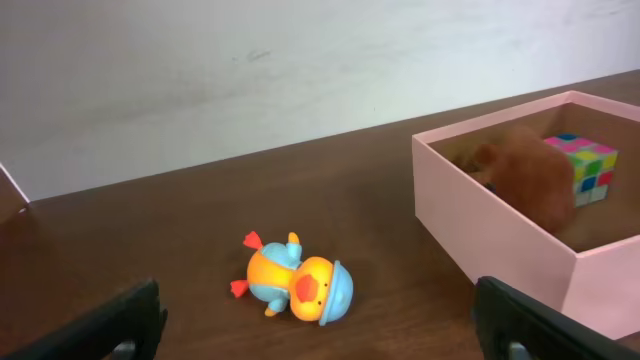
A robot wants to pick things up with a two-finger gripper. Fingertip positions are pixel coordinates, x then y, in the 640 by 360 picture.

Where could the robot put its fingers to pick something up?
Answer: [[284, 322], [305, 246]]

